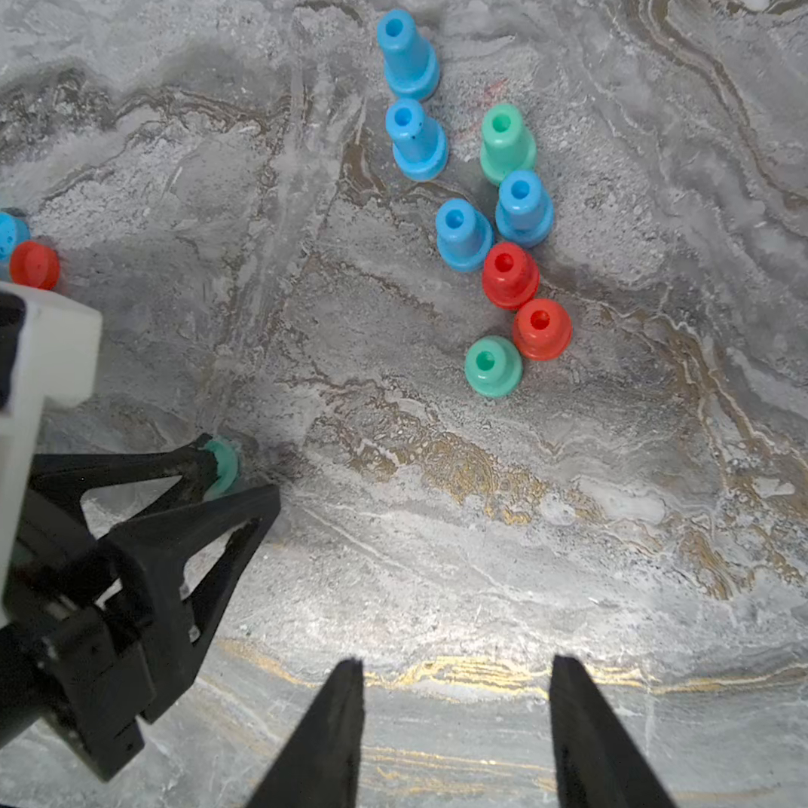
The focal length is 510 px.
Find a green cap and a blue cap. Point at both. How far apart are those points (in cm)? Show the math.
Green cap: at (511, 151), depth: about 21.5 cm
Blue cap: at (466, 233), depth: about 21.1 cm
Gap across the image: about 3.8 cm
Depth gap = 21.5 - 21.1 = 0.4 cm
Distance = sqrt(gap across the image^2 + depth gap^2) = sqrt(3.8^2 + 0.4^2) = 3.8 cm
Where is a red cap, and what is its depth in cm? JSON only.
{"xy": [541, 321], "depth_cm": 21.2}
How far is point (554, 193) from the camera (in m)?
0.240
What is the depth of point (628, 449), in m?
0.231
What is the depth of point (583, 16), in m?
0.240
